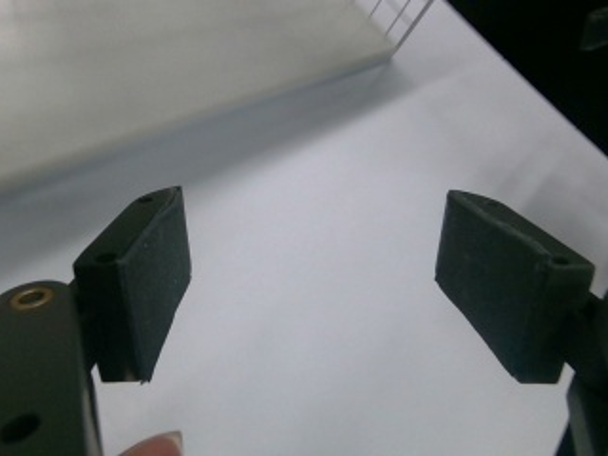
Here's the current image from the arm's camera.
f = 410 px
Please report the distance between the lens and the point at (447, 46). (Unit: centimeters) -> 49.0
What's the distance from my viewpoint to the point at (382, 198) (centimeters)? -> 31.5
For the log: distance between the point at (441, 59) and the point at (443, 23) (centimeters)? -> 8.5
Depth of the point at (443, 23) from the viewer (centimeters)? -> 51.8
